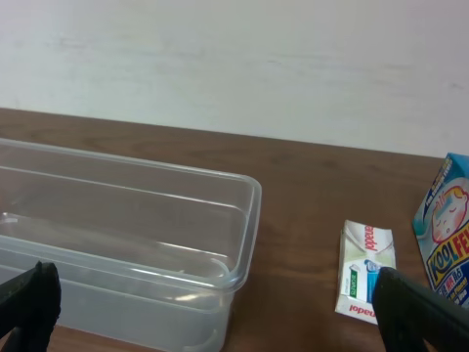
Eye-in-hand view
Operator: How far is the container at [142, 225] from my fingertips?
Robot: 26.6 centimetres
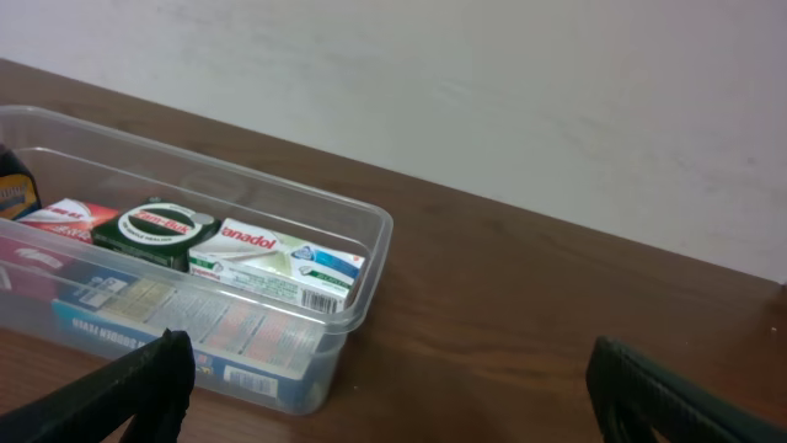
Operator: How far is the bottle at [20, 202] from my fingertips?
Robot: 34.3 centimetres
